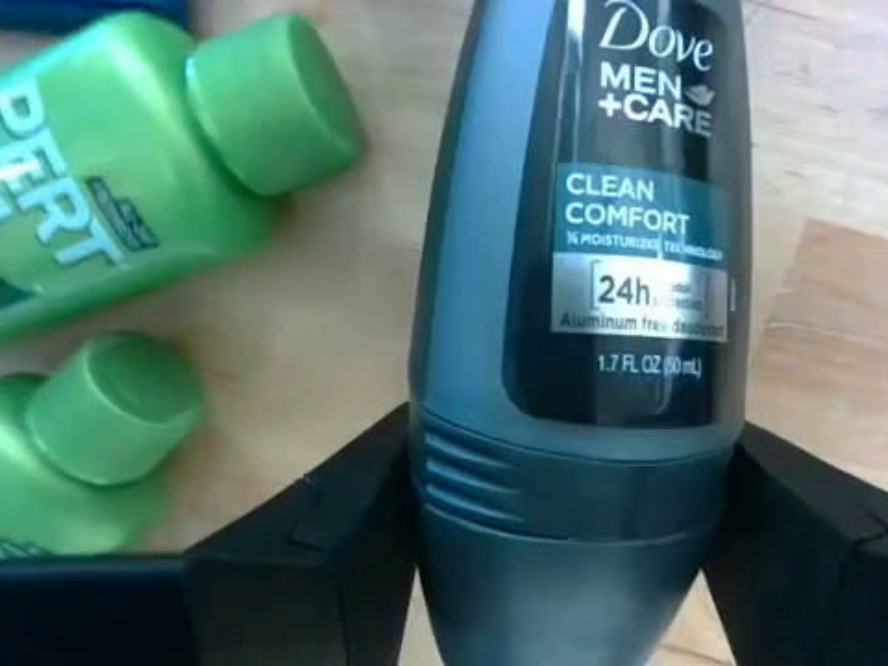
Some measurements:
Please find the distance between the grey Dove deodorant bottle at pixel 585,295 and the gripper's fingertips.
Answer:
4.6 cm.
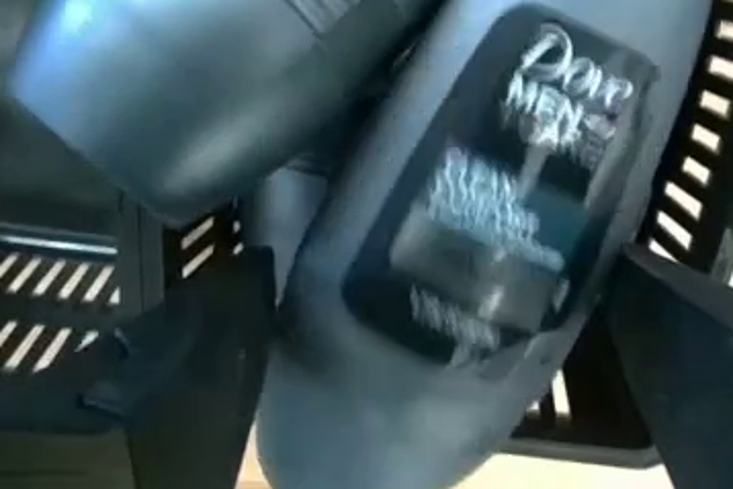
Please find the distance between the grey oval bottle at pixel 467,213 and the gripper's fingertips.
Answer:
2.7 cm.
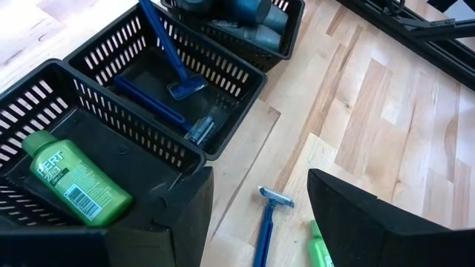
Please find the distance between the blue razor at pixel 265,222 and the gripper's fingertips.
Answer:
15.9 cm.
